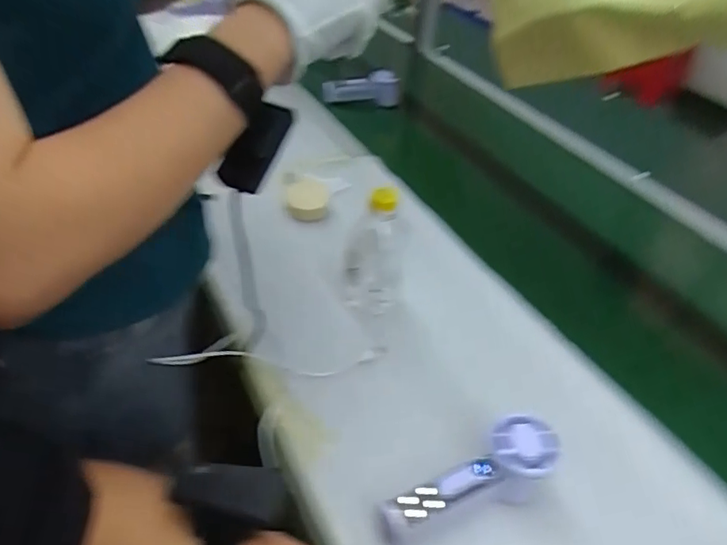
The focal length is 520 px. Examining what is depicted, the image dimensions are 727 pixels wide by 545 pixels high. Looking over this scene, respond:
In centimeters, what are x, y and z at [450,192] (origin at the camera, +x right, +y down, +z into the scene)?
(21.3, -19.4, 125.8)

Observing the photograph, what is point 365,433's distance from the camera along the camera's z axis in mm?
584

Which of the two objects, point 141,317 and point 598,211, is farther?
point 598,211

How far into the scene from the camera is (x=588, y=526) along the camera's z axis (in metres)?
0.47

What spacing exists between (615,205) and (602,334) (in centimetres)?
47.7

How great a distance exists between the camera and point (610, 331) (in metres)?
1.47

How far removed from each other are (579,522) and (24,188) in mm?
503

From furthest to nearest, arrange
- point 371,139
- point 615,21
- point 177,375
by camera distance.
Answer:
point 371,139 → point 177,375 → point 615,21

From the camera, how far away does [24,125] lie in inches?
10.34

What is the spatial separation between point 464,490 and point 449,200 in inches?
37.81

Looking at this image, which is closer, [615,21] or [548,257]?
[615,21]

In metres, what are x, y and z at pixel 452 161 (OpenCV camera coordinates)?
(0.204, -0.253, 1.181)

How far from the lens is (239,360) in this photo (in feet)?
1.67

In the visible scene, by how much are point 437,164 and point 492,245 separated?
0.37 metres

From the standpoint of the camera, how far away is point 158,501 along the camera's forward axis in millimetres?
326

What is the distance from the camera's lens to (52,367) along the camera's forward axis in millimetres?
419

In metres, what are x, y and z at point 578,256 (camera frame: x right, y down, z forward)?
(0.583, -0.045, 1.388)

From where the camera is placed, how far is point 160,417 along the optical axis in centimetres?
53.2

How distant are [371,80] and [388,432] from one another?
0.72m

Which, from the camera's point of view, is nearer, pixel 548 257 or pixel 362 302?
pixel 362 302

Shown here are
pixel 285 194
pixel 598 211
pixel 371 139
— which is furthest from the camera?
pixel 598 211

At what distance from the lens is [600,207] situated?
1235 millimetres

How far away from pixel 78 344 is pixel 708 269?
1235 millimetres
